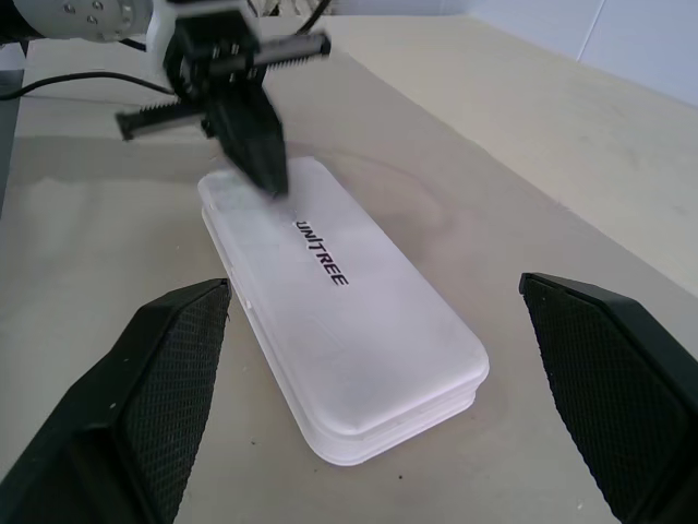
Input: At what distance from the camera does the point at column 289, row 492 appear (cm)? Roughly is fine. Write numbers in words.
Output: sixteen centimetres
Input: Which one's nearer, the point at column 334, row 195 or the point at column 397, row 100?
Output: the point at column 334, row 195
Input: What distance separates the point at column 541, row 343 from the point at column 300, row 421 (cm)? Roughly is fine. Write numbers in words.
Output: eleven centimetres
Input: Need depth of the point at column 300, row 421 from the camera. (Unit: cm) Roughly is fine. Write numbers in words.
Output: seventeen centimetres
Input: depth from camera for the point at column 386, row 181
(Unit: cm) Roughly is fine. Write numbers in words.
Output: thirty-five centimetres
Input: Give me the depth of the point at column 410, row 94. (Unit: cm) Roughly is fine. Write numbers in words.
Output: fifty centimetres
Input: At what distance from the camera does the point at column 541, row 343 appear (cm)? Roughly is fine. Write numbers in words.
Output: nine centimetres
